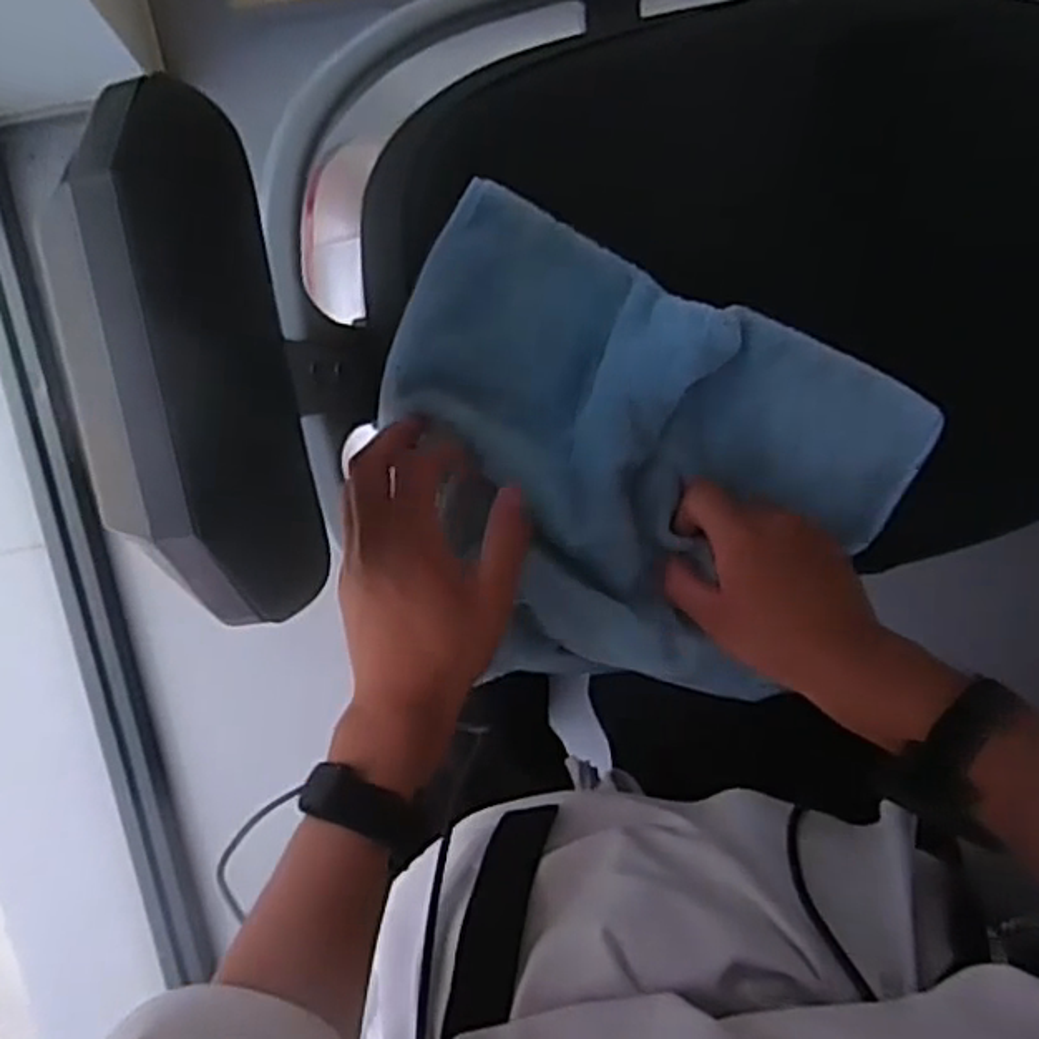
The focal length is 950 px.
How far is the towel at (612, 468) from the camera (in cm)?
50.7
